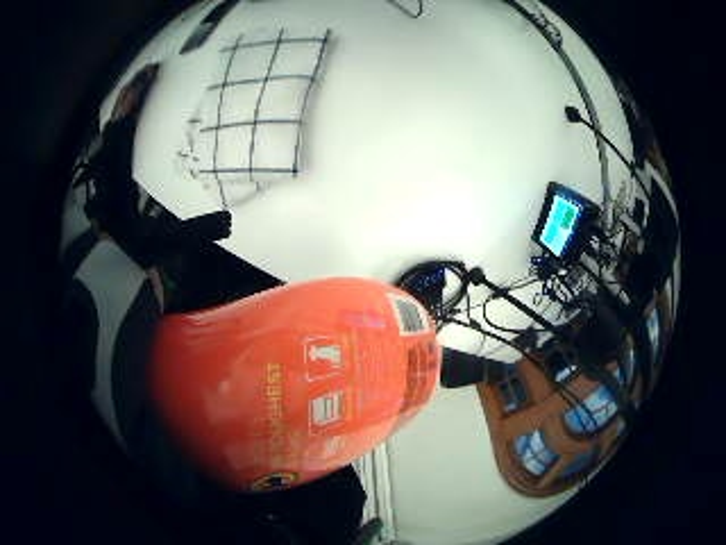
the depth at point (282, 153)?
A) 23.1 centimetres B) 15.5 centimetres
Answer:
B) 15.5 centimetres
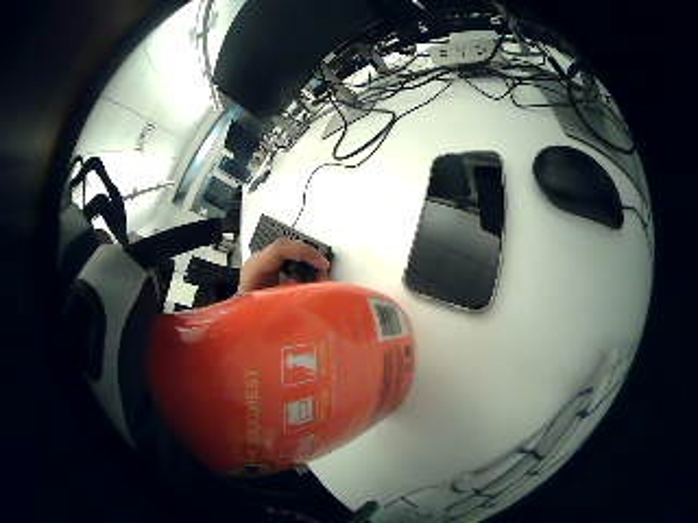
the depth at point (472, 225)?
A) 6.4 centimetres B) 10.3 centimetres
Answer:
B) 10.3 centimetres
